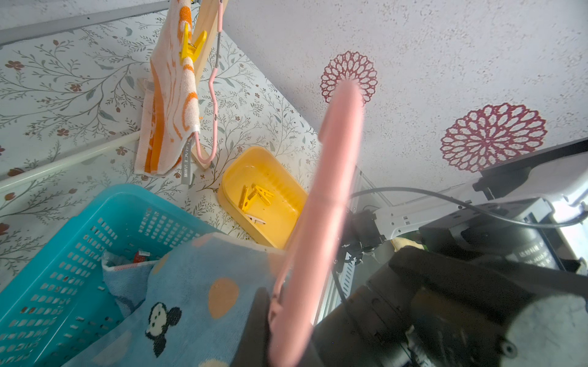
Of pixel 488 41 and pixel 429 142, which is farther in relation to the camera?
pixel 429 142

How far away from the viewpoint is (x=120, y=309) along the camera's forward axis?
288mm

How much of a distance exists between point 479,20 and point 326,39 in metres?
0.34

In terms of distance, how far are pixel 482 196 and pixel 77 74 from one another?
734 mm

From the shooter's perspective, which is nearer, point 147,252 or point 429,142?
point 147,252

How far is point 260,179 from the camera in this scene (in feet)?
1.67

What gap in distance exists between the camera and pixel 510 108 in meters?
0.52

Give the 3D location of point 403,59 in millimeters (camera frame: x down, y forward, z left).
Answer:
(-309, 551, -334)

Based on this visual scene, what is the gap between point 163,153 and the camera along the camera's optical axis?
0.38m

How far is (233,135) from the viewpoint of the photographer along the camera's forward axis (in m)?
0.52

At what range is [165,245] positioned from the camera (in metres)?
0.33

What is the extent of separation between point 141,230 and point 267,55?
627mm

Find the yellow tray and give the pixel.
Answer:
(229, 177)

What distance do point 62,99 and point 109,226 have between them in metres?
0.24

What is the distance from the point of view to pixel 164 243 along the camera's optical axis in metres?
0.33

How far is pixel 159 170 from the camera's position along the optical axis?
0.37 meters

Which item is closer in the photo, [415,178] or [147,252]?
[147,252]

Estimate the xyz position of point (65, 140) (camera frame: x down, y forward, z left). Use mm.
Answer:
(-61, 325, 340)
